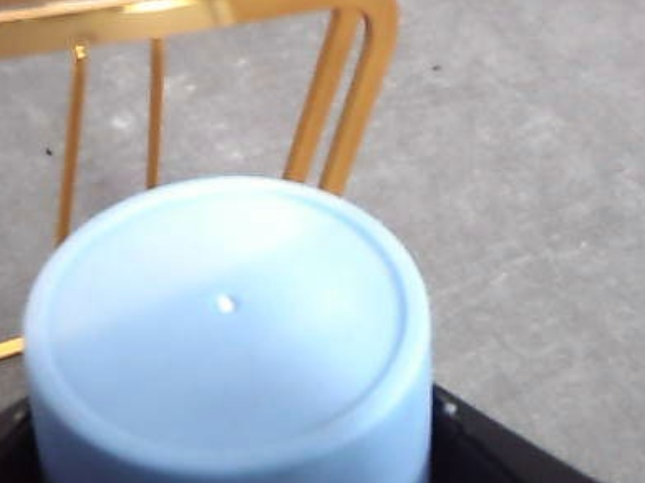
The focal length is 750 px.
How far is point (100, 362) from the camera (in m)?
0.094
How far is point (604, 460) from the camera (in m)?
0.277
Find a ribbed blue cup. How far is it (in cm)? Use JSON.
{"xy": [229, 327], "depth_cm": 9.9}
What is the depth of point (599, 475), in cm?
27.3
